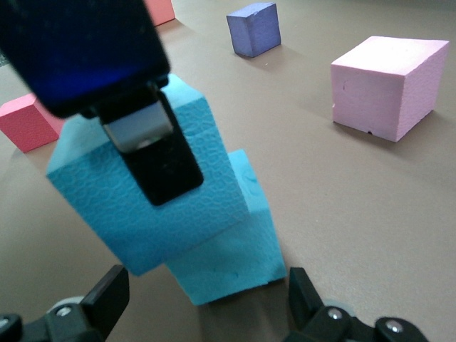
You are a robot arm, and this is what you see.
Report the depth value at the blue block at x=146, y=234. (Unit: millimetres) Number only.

114

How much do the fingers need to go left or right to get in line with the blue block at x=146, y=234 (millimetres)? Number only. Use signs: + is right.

-24

